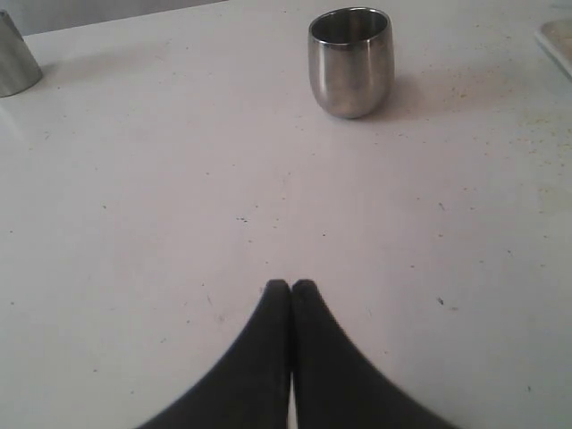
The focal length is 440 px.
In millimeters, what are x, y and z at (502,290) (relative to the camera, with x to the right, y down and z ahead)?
(139, 61, 283)

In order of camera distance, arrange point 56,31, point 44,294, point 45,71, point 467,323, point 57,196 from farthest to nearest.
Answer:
point 56,31 > point 45,71 > point 57,196 > point 44,294 > point 467,323

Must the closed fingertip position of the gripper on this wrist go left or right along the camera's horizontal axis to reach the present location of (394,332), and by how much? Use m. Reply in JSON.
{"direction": "right", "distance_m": 0.065}

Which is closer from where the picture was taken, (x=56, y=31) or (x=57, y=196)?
(x=57, y=196)

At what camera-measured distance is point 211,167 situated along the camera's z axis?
430 mm

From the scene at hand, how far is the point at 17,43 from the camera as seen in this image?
0.599 meters

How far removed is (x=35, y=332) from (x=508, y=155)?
39.6 centimetres

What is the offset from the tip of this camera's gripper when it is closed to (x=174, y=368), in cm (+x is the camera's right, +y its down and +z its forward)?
(-6.8, 7.4, 14.9)

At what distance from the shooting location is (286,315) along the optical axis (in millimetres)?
98

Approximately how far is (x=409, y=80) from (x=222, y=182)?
0.820 feet

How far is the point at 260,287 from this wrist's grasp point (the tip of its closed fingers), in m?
0.179

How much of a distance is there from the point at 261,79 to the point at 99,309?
13.63 inches

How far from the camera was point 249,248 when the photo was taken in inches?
13.31

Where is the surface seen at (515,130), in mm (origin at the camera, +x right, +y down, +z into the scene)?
(213, -59, 409)

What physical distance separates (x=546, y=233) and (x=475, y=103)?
7.19 inches

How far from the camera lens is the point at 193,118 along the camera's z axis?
0.508m

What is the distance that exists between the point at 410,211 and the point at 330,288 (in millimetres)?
98

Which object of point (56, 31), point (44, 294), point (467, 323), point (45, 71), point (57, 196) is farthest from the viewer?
point (56, 31)

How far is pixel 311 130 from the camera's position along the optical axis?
45.3 cm

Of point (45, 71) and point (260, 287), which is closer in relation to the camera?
point (260, 287)

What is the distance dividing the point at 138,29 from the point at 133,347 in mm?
609

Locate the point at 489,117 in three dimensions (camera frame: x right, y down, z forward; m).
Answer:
(0.198, -0.075, 0.429)

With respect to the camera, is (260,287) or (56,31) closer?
(260,287)

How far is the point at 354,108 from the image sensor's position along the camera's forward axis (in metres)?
0.440

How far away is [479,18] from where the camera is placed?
0.597 metres

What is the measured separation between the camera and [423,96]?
474 mm

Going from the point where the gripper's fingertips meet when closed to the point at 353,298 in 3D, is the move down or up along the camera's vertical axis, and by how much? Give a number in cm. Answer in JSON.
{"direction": "down", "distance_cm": 3.7}
